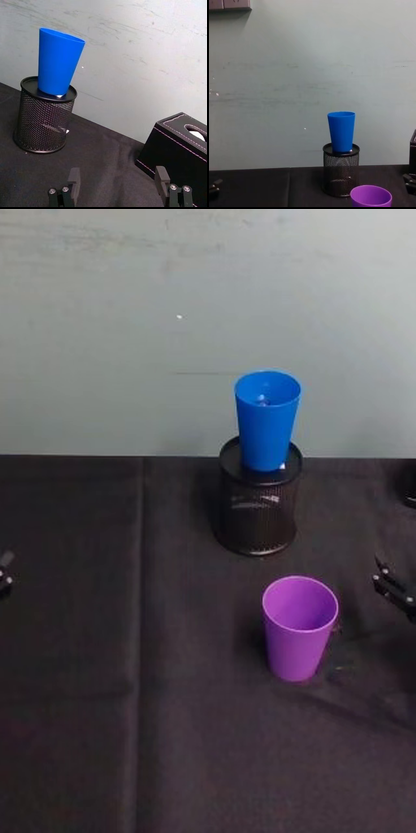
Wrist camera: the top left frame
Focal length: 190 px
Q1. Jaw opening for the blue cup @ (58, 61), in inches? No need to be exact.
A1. 2 inches

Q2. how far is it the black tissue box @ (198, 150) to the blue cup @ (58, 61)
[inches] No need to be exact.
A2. 9 inches

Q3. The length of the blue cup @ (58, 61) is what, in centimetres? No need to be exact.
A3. 9 centimetres

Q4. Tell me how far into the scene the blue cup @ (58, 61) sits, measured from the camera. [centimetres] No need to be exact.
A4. 24 centimetres

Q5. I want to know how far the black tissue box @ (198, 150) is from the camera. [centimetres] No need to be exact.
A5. 26 centimetres

